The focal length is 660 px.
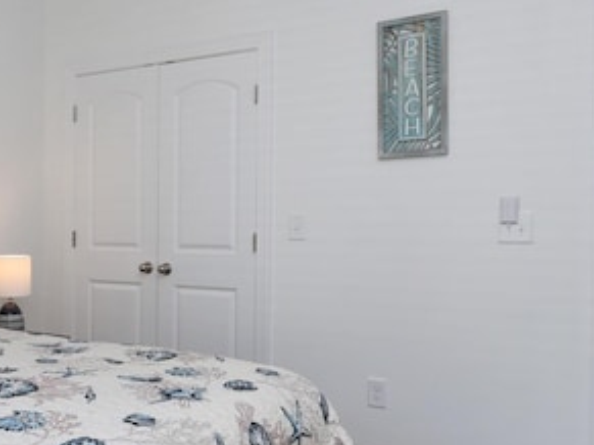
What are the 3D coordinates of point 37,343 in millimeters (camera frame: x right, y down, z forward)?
(-917, 428, 2215)

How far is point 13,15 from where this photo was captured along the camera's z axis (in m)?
3.55

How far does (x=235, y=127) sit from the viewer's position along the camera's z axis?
3.23m

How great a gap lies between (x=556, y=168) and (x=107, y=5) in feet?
8.09

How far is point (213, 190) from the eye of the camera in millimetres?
3282

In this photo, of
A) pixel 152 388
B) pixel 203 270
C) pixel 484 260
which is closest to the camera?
pixel 152 388

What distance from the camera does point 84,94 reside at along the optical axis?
3649mm

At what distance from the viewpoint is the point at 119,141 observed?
3551 millimetres

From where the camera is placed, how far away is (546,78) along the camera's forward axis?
266 centimetres

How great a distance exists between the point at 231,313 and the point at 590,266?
1.59 meters

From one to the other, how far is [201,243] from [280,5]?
1.22 meters

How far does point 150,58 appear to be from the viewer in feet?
11.3

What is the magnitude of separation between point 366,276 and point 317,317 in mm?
305

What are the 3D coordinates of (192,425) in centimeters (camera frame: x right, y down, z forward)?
(-23, 44, 138)

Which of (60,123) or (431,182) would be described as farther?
(60,123)

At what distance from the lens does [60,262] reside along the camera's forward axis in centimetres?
369

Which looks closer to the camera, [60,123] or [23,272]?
[23,272]

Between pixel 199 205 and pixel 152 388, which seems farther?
pixel 199 205

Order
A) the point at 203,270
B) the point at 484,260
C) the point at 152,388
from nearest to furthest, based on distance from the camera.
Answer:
the point at 152,388 < the point at 484,260 < the point at 203,270

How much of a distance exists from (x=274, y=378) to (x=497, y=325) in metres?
1.23

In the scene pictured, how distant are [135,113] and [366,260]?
4.95 ft

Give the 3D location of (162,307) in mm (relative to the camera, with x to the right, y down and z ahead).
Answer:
(-722, 450, 3405)

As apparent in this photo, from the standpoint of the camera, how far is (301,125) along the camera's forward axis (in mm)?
3087
